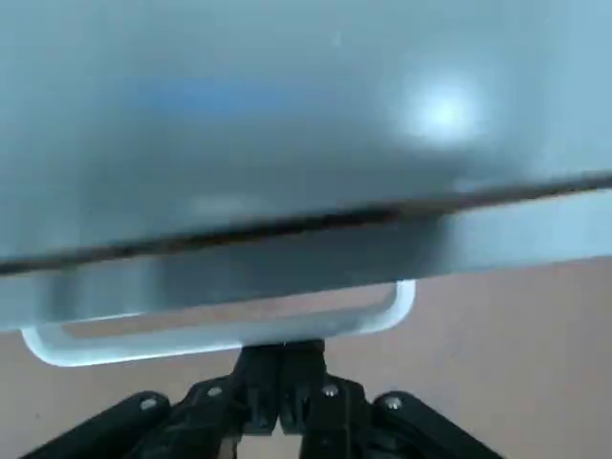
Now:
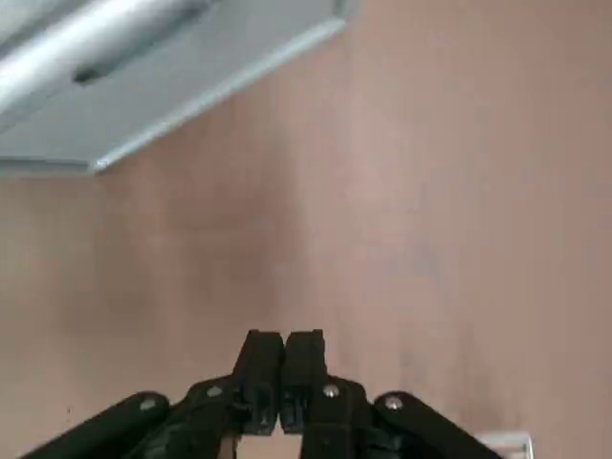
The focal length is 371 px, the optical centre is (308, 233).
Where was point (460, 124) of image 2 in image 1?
[516, 295]
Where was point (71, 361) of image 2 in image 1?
[56, 373]
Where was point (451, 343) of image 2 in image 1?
out of view
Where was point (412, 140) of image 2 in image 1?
[464, 293]
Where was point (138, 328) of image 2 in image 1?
[132, 366]
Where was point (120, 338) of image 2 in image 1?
[112, 368]
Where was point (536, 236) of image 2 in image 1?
[549, 424]
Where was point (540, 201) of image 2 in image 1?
[566, 394]
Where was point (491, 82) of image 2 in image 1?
[562, 268]
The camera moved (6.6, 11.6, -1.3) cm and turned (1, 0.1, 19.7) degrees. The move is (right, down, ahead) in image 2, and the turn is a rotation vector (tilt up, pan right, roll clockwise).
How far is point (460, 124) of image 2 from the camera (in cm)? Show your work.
In image 1: (516, 295)
Lens distortion: small
With the camera's turn undone = (516, 295) rotated by (-1, -0.1, -19.7) degrees = (525, 228)
Shift in y = 228 - 124 = 104 px
Pixels from centre = 228 - 233 = -5 px
Depth = (focal length · move down - pixels from centre · move ahead) / shift = (371 · 11.6 - (-5) · (-1.3)) / 104 = (4303.6 - 6.5) / 104 = 4297.1 / 104 = 41.3 cm
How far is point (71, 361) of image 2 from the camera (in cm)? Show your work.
In image 1: (56, 373)
Lens distortion: small
With the camera's turn undone = (56, 373) rotated by (-1, -0.1, -19.7) degrees = (117, 458)
Shift in y = 458 - 361 = 97 px
Pixels from centre = 458 - 233 = 225 px
Depth = (focal length · move down - pixels from centre · move ahead) / shift = (371 · 11.6 - 225 · (-1.3)) / 97 = (4303.6 - (-292.5)) / 97 = 4596.1 / 97 = 47.4 cm
